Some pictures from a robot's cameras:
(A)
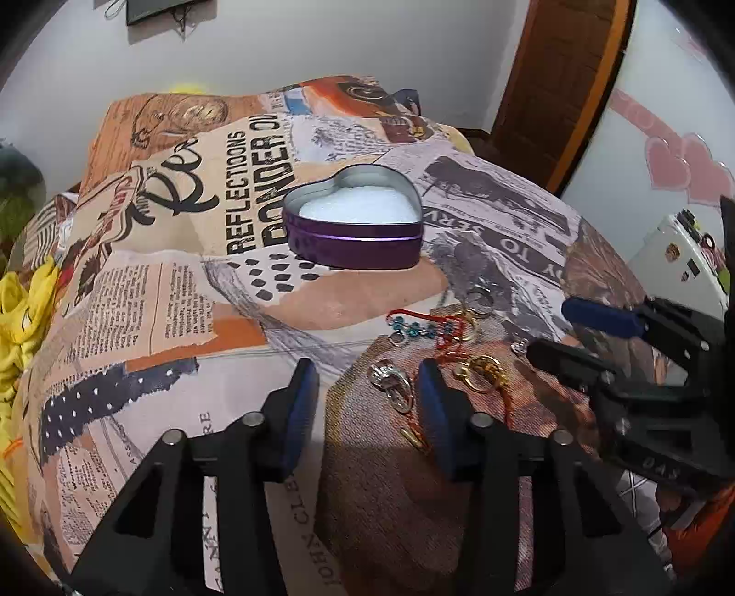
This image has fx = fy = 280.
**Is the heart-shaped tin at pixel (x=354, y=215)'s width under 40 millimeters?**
No.

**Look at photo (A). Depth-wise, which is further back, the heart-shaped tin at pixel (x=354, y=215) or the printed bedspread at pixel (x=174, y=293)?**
The heart-shaped tin.

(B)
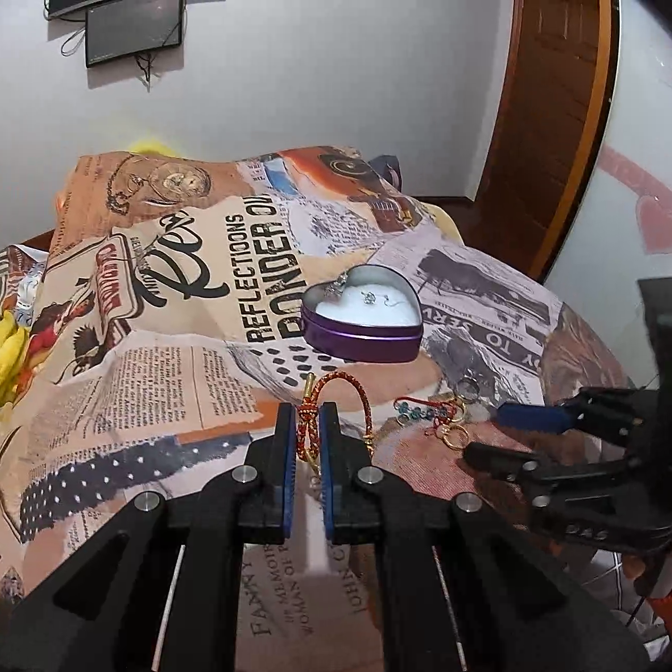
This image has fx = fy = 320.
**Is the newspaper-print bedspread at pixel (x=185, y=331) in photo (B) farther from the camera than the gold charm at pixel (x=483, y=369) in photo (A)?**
Yes.

